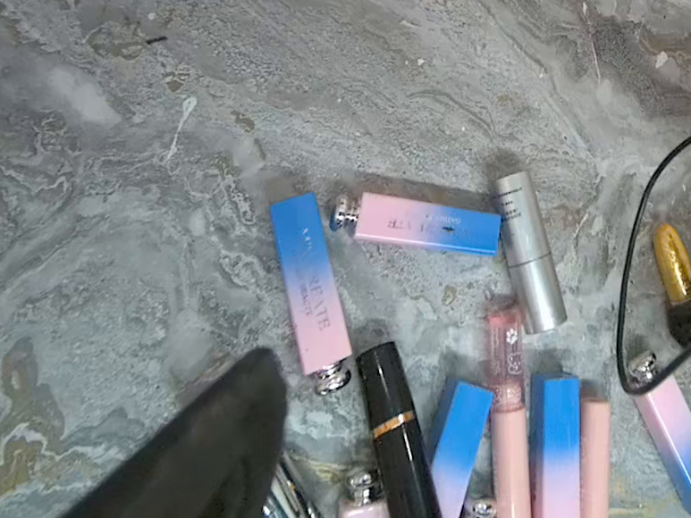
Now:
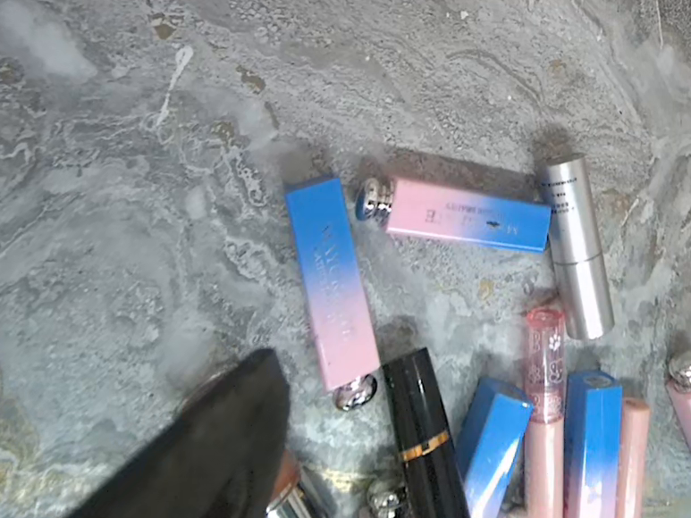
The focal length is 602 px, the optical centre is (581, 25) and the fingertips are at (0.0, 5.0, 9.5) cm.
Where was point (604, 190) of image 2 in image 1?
[555, 206]
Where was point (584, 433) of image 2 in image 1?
[544, 424]
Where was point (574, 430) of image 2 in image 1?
[536, 423]
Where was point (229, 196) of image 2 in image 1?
[224, 216]
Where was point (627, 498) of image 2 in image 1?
[593, 491]
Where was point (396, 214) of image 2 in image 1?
[362, 222]
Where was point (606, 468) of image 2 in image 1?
[568, 459]
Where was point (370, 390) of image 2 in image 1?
[343, 378]
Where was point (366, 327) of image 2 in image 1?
[339, 320]
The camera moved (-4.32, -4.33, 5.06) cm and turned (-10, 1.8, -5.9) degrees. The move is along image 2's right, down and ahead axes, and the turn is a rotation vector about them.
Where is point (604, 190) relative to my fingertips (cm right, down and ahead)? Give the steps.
Same point in image 1: (555, 206)
Lens distortion: small
With the camera's turn undone = (555, 206) rotated by (10, -1.8, 5.9) degrees = (525, 92)
Parallax in y = 92 − 190 = -98 px
Pixels from centre = 92 − 25 = 67 px
Depth = (focal length × move down − pixels from centre × move ahead) / parallax = (602 × (-4.33) − 67 × 5.06) / (-98) = (-2606.66 − 339.02) / (-98) = -2945.68 / (-98) = 30.1 cm
Right of the camera ≈ 1.2 cm
Down from the camera ≈ 7.7 cm
Offset = (right, down, depth) − fingertips = (1.2, 7.7, 30.1) − (0.0, 5.0, 9.5) = (1.2, 2.7, 20.6) cm
Between the fingers? no
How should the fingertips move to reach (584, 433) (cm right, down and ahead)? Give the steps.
Same point in image 1: (544, 424)
Lens distortion: small
With the camera's turn undone = (544, 424) rotated by (10, -1.8, 5.9) degrees = (497, 282)
Parallax in y = 282 − 433 = -151 px
Pixels from centre = 282 − 25 = 257 px
Depth = (focal length × move down − pixels from centre × move ahead) / parallax = (602 × (-4.33) − 257 × 5.06) / (-151) = (-2606.66 − 1300.42) / (-151) = -3907.08 / (-151) = 25.9 cm
Right of the camera ≈ 0.1 cm
Down from the camera ≈ 16.4 cm
Offset = (right, down, depth) − fingertips = (0.1, 16.4, 25.9) − (0.0, 5.0, 9.5) = (0.1, 11.4, 16.4) cm
Between the fingers? no
